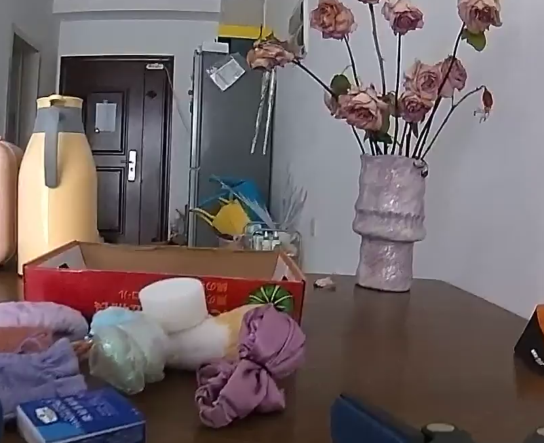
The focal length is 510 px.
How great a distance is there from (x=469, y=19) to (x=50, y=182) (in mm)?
717

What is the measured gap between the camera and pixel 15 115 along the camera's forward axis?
3.82m

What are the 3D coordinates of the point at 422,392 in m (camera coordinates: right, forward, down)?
(0.149, 0.448, 0.156)

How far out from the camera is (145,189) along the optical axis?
5.04m

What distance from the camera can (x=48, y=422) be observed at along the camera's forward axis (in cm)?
27.8

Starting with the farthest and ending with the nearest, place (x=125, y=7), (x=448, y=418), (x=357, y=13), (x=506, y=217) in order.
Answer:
1. (x=125, y=7)
2. (x=357, y=13)
3. (x=506, y=217)
4. (x=448, y=418)

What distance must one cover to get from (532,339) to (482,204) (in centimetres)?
43.6

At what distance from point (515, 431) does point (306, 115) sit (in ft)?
7.59

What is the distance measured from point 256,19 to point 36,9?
6.451ft

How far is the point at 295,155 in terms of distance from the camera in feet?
9.10

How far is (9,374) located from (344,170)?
66.26 inches

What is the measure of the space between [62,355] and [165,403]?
0.09 metres

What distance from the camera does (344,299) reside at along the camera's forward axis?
814 millimetres

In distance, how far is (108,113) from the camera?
16.116 feet

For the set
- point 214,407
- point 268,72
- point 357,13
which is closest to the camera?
point 214,407

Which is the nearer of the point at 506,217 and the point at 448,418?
the point at 448,418

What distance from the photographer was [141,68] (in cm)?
493.3

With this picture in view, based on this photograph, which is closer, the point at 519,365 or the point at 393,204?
the point at 519,365

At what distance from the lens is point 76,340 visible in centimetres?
47.4

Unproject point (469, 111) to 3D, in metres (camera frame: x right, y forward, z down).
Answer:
(0.424, 1.001, -0.235)

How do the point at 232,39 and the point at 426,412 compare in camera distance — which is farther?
the point at 232,39

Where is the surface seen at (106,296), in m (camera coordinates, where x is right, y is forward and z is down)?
(-0.186, 0.545, 0.084)

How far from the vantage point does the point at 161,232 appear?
5.12m
